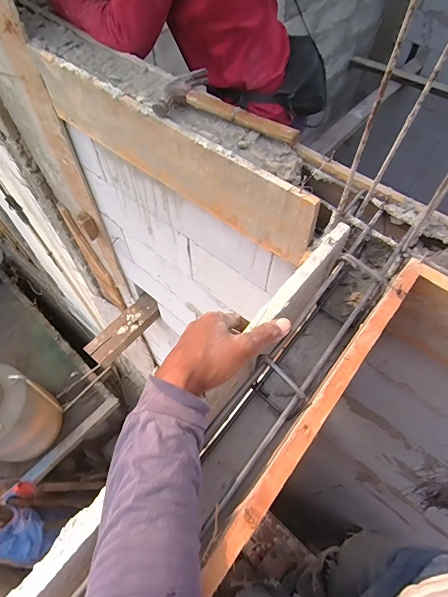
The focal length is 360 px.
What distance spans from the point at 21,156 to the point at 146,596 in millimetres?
1457

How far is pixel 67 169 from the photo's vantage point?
116.3 centimetres

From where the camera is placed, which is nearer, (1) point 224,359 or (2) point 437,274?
(1) point 224,359

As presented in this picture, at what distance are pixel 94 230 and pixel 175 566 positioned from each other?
1.274 m

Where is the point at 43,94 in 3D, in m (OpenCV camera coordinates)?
(-0.473, -0.533, 0.930)

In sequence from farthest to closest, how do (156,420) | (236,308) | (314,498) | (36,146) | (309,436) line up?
1. (314,498)
2. (36,146)
3. (236,308)
4. (309,436)
5. (156,420)

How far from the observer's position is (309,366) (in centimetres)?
56.7

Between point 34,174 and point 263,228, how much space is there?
43.83 inches

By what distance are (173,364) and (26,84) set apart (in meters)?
0.984

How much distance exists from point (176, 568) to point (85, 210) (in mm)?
1286

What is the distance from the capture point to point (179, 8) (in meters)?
0.738

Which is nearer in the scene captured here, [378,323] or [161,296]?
[378,323]

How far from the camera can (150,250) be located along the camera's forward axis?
1.216m

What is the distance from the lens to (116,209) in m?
1.177

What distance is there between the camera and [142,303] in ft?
5.583

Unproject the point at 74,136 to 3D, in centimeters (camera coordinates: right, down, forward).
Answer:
(-42.1, -45.6, 100.2)

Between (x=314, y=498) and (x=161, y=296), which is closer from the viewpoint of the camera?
(x=161, y=296)

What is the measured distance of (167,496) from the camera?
28.7cm

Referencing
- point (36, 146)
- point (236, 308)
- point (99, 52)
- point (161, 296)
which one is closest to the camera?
point (99, 52)

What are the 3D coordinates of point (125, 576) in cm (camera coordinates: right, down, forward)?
(-6.9, 19.4, 24.9)

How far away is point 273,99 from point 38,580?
942mm

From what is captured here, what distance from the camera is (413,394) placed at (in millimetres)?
757

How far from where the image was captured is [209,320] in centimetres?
40.9
